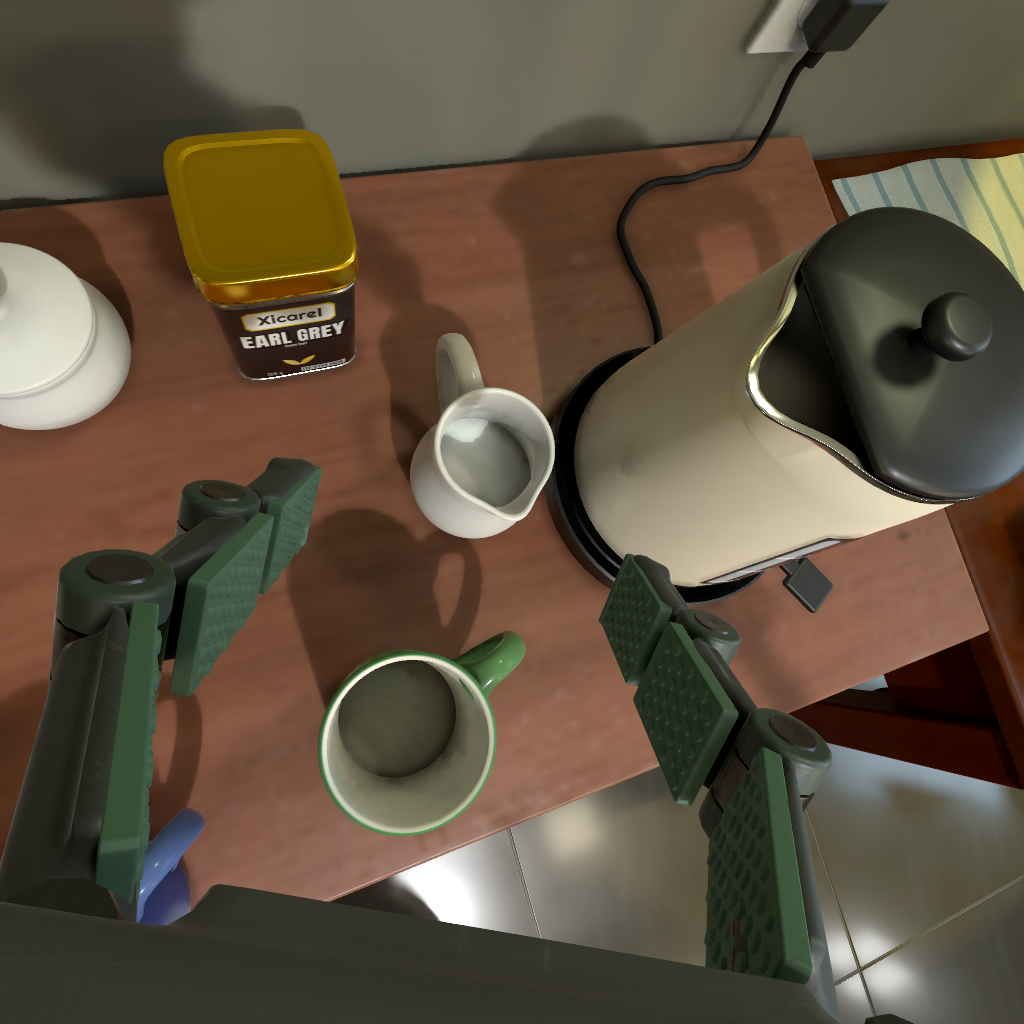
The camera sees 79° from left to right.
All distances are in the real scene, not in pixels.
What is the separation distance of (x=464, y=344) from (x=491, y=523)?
0.319 ft

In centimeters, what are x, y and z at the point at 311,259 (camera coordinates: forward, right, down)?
(29.1, -9.4, -11.8)

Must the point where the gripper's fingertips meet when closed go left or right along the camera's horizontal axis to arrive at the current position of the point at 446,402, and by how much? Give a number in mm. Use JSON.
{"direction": "left", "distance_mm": 28}

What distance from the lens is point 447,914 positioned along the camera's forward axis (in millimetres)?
1089

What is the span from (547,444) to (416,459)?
0.08 metres

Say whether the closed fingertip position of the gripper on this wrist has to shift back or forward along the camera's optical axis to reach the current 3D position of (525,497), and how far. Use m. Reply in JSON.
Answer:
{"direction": "forward", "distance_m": 0.149}

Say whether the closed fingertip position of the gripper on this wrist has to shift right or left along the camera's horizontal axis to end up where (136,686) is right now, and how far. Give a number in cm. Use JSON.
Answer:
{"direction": "left", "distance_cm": 3.5}

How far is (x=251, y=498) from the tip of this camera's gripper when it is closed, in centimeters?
5.9

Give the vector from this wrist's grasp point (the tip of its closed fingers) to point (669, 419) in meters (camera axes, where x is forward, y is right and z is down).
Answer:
(0.123, 0.086, -0.060)

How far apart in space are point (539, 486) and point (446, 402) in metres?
0.10

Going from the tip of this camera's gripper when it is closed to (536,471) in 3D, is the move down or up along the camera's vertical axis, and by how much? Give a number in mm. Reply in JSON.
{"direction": "up", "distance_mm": 38}

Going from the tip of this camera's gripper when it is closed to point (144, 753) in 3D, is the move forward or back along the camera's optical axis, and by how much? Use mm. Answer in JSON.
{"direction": "back", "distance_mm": 99}

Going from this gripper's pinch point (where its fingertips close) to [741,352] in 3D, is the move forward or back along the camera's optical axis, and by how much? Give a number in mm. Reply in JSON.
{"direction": "forward", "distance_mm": 78}

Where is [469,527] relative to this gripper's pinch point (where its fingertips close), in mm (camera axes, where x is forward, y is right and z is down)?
(178, -12, -7)

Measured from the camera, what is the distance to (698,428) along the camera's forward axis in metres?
0.27

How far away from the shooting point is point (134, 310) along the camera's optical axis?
14.91 inches

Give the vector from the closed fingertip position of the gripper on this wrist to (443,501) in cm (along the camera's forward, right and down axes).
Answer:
(16.4, -2.5, -2.2)

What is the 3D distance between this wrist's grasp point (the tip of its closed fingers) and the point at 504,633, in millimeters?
175

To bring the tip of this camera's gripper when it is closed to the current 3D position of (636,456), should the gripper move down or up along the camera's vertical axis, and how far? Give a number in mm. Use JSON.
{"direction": "up", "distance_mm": 45}

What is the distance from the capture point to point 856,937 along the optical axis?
126.0 centimetres
